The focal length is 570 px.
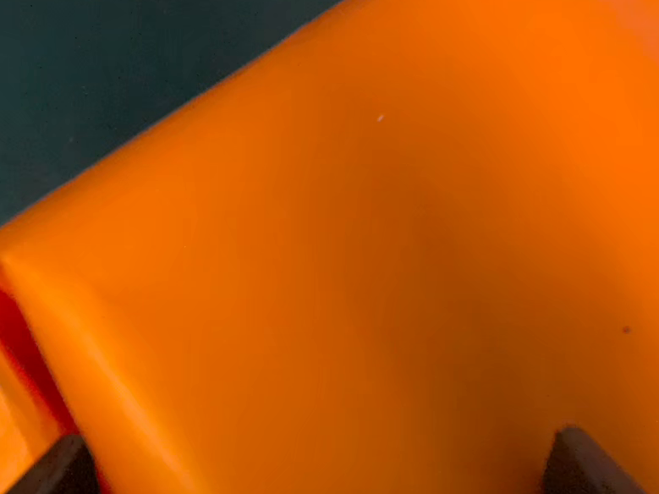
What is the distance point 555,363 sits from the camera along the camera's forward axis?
0.387ft

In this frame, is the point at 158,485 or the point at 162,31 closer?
the point at 158,485

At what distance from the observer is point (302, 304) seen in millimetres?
98

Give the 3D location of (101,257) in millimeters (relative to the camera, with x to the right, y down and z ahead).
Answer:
(-35, 1, 86)

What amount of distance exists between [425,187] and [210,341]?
1.99 inches

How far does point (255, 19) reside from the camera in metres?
0.193

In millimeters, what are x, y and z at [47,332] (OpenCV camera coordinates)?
(-41, 11, 82)

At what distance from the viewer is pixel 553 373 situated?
117mm

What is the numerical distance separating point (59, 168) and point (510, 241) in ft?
0.406

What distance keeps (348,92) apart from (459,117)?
2.6cm

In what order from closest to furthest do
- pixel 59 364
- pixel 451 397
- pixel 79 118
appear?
pixel 59 364
pixel 451 397
pixel 79 118

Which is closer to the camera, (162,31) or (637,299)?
(637,299)

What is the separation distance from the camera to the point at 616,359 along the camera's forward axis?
12.4 cm

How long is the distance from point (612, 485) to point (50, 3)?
0.182 meters

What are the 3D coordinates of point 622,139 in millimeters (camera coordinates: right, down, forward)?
(69, -25, 137)

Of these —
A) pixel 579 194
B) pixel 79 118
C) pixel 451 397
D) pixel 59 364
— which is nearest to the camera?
pixel 59 364

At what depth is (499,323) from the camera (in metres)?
0.114

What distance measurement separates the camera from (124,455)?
0.281 feet

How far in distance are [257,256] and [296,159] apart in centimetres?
1.9

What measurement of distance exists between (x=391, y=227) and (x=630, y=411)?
0.060 m

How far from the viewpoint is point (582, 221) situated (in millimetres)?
127

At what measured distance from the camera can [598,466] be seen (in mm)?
97

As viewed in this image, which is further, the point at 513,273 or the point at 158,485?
the point at 513,273
